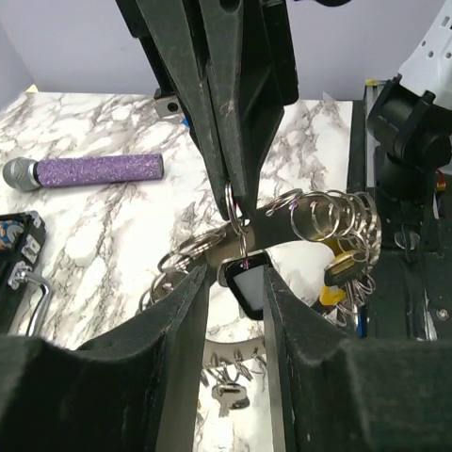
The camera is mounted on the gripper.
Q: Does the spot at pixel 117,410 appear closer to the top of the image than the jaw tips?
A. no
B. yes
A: A
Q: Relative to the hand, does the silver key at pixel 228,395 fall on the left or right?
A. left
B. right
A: A
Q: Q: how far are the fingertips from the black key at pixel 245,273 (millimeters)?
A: 15 millimeters
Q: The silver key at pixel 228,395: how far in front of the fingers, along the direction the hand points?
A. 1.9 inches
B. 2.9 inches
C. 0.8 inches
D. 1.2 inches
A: C
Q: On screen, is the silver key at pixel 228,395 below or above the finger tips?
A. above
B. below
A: B
